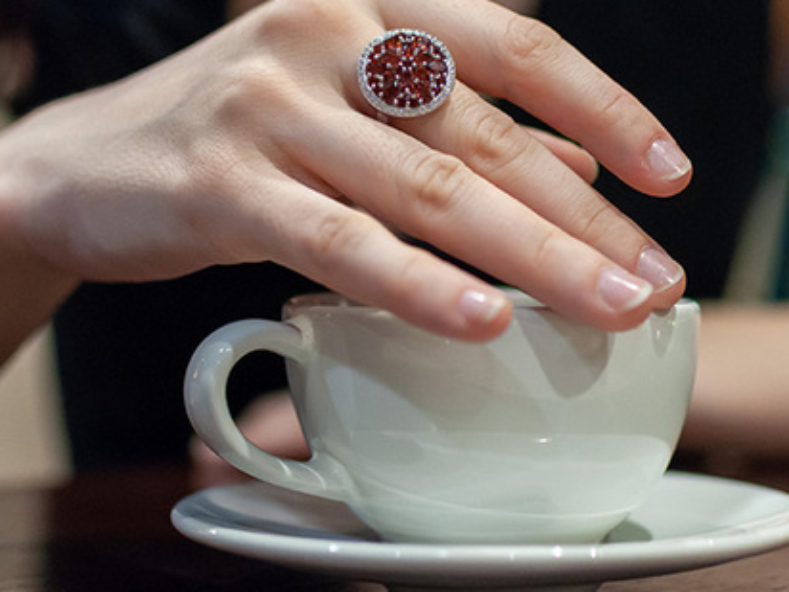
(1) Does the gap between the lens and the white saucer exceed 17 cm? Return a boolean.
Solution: true
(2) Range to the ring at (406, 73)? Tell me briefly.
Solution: The camera is 46.8 cm from the ring at (406, 73).
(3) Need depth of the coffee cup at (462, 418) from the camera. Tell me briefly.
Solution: Somewhere near 42.7 cm.
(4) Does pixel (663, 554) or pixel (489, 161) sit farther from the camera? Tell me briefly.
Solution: I'd go with pixel (489, 161).
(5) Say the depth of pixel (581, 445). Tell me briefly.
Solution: Roughly 43.2 cm.
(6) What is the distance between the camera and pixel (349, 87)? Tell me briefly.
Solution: About 48.2 cm.
